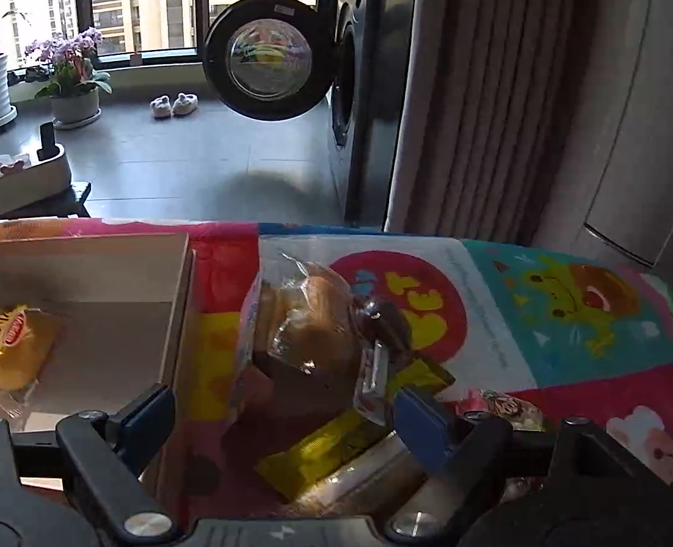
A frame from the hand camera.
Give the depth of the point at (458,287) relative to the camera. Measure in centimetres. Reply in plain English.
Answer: Measured from the camera, the point at (458,287) is 39.9 centimetres away.
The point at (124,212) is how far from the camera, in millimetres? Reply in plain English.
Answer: The distance from the camera to the point at (124,212) is 1442 millimetres.
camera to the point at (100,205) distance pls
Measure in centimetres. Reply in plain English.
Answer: The z-distance from the camera to the point at (100,205) is 146.0 centimetres.
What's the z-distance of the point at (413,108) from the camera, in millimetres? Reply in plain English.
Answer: The z-distance from the camera to the point at (413,108) is 745 millimetres.
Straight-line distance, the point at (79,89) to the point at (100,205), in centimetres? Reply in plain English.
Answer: The straight-line distance between the point at (79,89) and the point at (100,205) is 91.4 centimetres.
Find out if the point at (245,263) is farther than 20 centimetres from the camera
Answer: Yes.
